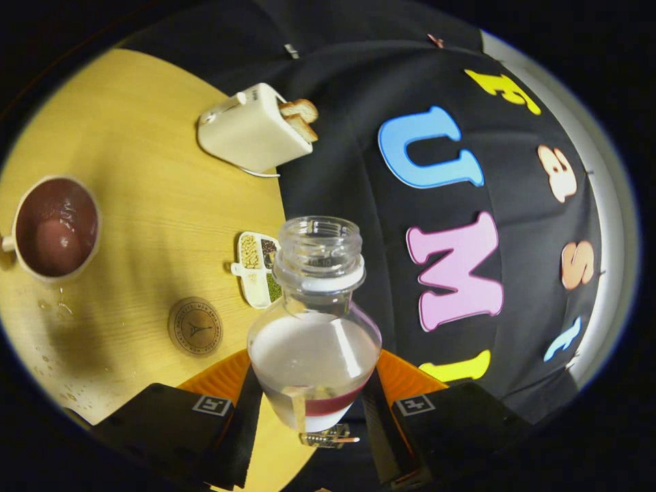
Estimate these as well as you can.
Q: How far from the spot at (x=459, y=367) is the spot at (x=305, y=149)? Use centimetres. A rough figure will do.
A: around 92 cm
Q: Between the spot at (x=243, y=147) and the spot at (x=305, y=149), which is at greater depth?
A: the spot at (x=305, y=149)
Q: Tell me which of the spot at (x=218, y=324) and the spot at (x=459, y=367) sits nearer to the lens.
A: the spot at (x=218, y=324)
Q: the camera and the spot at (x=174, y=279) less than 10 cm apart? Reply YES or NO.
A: NO
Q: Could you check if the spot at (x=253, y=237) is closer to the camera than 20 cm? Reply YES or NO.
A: NO
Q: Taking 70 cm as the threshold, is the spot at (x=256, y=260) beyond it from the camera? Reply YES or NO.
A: NO
